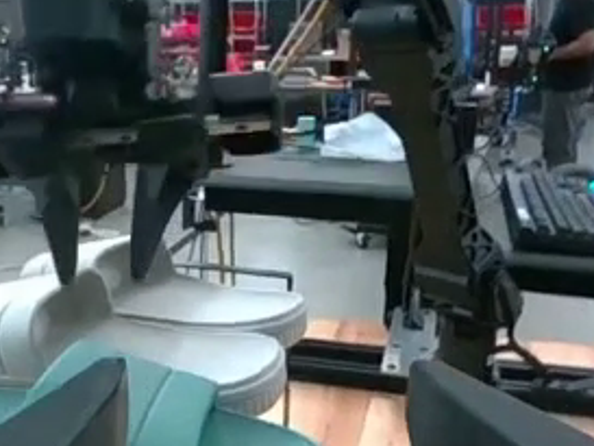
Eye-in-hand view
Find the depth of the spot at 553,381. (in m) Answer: 0.734
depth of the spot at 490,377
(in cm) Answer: 72.0
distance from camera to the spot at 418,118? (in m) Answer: 0.601
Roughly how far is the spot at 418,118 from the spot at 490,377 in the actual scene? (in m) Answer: 0.282
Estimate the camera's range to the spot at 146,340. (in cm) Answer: 42.4
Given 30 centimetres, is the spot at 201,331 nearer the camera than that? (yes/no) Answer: no
